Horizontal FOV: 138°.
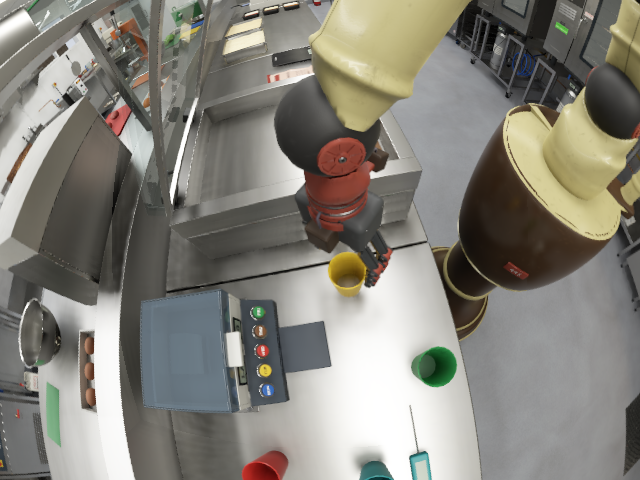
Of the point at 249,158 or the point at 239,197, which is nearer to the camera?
the point at 239,197

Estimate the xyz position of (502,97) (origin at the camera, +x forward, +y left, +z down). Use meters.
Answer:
(2.117, -1.987, -1.552)

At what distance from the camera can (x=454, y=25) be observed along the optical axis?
248.5cm

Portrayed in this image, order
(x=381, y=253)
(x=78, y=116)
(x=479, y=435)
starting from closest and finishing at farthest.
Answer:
(x=381, y=253)
(x=78, y=116)
(x=479, y=435)

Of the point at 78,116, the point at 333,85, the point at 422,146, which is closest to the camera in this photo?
the point at 333,85

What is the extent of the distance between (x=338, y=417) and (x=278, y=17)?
2334 mm

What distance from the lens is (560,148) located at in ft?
1.005

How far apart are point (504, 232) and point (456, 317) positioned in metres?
0.773

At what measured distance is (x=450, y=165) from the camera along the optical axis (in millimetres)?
1778

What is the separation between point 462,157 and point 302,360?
1.947m

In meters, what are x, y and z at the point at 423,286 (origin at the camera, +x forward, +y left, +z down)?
(0.554, -0.230, 0.103)

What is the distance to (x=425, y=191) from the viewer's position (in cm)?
170.5

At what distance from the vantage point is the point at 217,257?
0.625 m

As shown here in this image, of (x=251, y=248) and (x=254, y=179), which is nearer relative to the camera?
(x=254, y=179)

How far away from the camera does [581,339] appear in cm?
107.0

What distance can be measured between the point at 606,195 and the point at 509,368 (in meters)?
1.271

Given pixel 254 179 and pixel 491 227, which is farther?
pixel 254 179

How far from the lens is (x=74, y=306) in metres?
0.646

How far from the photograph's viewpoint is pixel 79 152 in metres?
0.464

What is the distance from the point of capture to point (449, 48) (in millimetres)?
2670

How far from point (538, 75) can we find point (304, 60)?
3.413m

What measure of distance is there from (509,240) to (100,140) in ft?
3.478

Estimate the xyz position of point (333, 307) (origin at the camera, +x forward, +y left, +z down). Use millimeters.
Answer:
(562, -29, 146)
